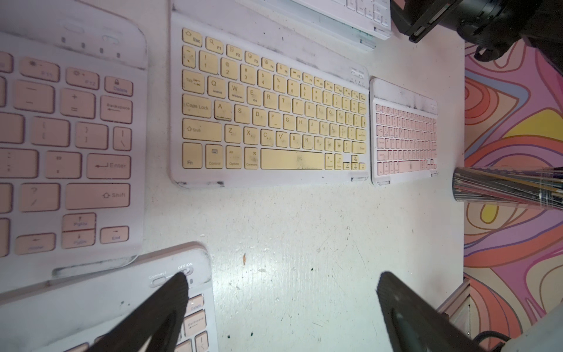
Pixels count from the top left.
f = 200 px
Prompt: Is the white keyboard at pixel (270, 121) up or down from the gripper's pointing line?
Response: up

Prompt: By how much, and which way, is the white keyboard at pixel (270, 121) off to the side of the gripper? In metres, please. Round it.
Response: left by 0.01 m

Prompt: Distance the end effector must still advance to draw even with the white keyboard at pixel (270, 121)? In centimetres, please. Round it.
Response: 13 cm

